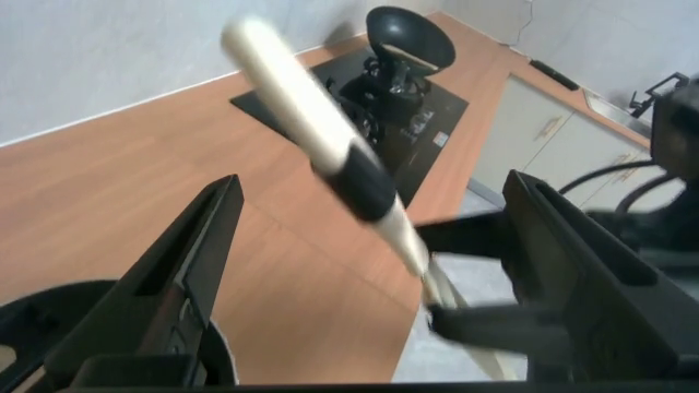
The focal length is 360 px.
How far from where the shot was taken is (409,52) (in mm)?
1093

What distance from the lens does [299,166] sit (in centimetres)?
62.5

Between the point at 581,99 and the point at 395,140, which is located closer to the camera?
the point at 395,140

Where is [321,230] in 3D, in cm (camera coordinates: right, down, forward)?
(-4.0, 4.9, 54.6)

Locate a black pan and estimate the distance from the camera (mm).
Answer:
[410,39], 1093 mm

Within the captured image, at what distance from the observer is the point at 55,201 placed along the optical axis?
0.419m

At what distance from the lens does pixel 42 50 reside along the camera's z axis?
421mm

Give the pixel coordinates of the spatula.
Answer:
(317, 130)

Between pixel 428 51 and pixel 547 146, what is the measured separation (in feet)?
3.772

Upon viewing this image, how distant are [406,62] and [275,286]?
2.308 ft

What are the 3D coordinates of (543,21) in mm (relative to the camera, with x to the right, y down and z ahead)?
(1008, -912, 1818)

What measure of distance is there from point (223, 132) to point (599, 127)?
6.029ft

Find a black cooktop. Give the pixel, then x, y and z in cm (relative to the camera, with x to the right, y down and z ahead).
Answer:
(438, 109), at (26.0, -25.5, 101.8)

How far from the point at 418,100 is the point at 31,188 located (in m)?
0.855

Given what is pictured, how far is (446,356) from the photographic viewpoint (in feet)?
4.684

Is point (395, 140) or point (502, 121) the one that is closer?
point (395, 140)

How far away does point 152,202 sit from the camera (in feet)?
1.532

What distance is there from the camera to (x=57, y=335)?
0.182 meters

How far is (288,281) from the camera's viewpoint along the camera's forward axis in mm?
467
